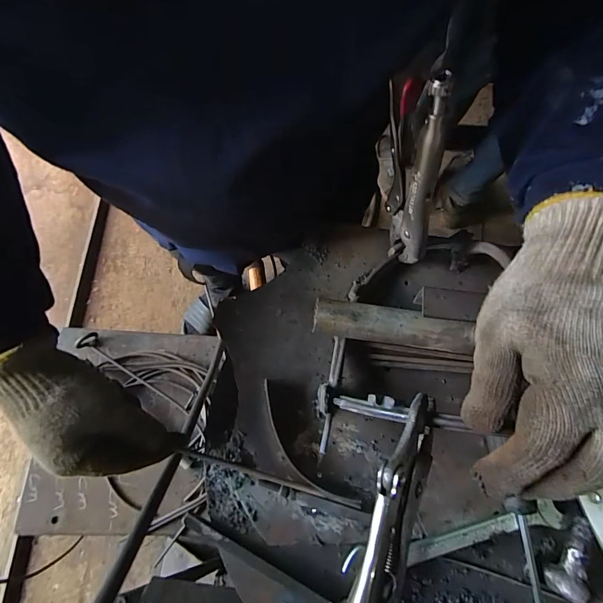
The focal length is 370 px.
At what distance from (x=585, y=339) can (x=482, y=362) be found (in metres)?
0.06

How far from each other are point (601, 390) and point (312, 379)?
0.716ft

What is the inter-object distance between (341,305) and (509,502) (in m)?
0.22

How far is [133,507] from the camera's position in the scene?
1.907ft

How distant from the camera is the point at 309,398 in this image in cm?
34.0

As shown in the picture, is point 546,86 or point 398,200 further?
point 398,200

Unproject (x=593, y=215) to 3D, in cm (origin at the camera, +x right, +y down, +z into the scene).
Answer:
(15.1, -4.4, 19.0)

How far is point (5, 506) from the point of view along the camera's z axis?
100.8cm

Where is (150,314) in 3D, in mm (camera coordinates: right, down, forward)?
(-480, 42, 1166)

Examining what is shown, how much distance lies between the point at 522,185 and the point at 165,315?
1.10 m

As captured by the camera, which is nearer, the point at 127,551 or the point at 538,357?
the point at 538,357

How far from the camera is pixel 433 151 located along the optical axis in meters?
0.23

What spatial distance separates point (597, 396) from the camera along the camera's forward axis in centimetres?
17.3

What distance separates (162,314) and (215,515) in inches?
36.29

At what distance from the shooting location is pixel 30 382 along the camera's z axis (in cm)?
25.7

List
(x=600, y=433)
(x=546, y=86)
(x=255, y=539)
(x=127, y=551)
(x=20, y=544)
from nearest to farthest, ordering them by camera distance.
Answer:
(x=600, y=433), (x=546, y=86), (x=127, y=551), (x=255, y=539), (x=20, y=544)

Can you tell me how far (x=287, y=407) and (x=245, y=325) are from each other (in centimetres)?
8.6

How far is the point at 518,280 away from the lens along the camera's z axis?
206 millimetres

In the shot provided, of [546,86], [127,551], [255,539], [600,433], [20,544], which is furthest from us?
[20,544]

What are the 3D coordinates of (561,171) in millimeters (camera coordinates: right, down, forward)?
(147, -73, 207)

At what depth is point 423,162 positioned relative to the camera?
24.2cm

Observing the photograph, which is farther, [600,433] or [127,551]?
[127,551]

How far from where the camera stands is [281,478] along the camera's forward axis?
1.042 feet
